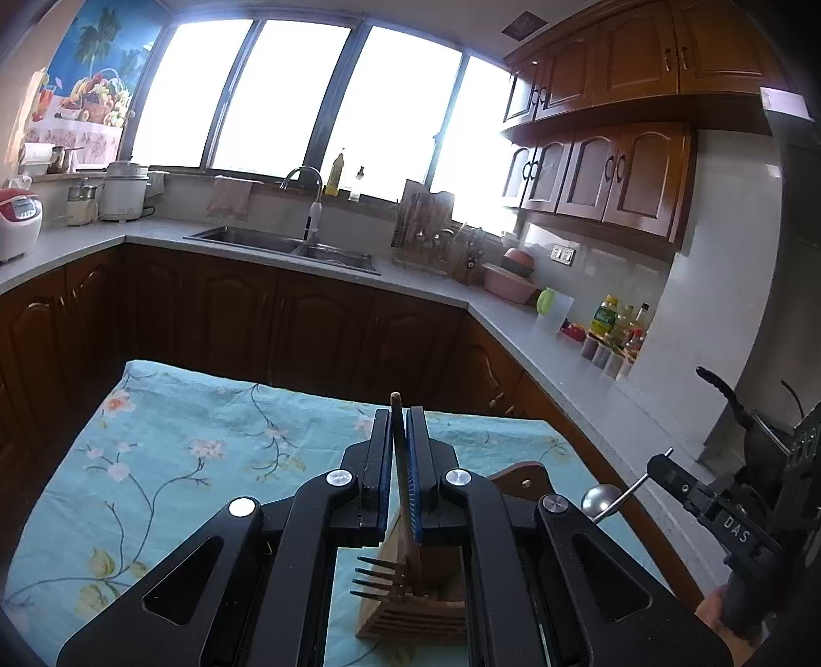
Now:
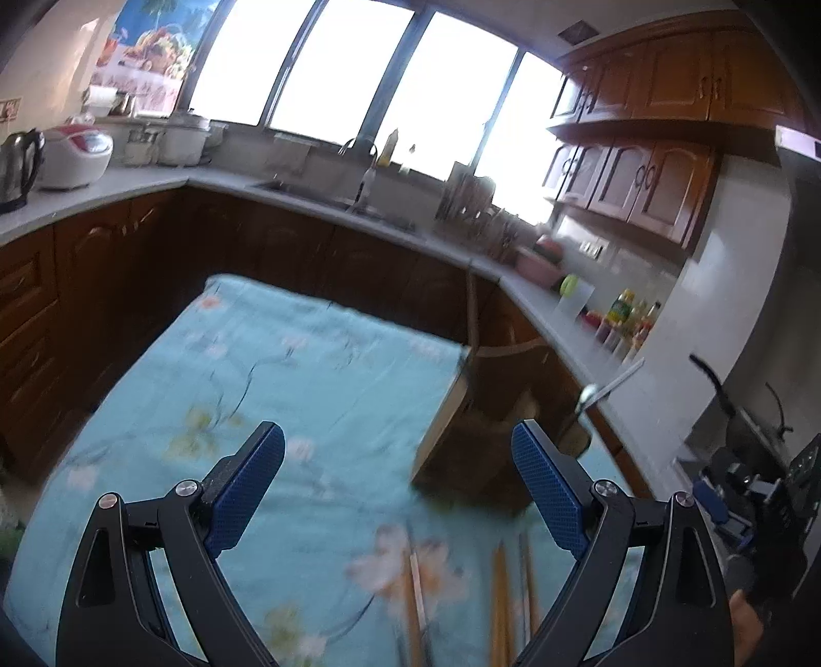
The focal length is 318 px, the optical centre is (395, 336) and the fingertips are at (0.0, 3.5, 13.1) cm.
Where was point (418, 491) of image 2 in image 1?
[368, 643]
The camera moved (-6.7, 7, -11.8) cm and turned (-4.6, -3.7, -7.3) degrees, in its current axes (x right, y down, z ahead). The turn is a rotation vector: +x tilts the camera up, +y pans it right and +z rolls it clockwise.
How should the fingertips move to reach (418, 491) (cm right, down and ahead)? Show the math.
Same point in image 1: (368, 643)
Lens distortion: too large to triangulate
Depth ≈ 30.8 cm
Right of the camera ≈ 2.5 cm
Down from the camera ≈ 16.4 cm
Offset = (right, down, depth) − fingertips = (2.5, 16.4, 30.8) − (0.0, 3.5, 13.1) = (2.5, 12.9, 17.7) cm
Between the fingers? no
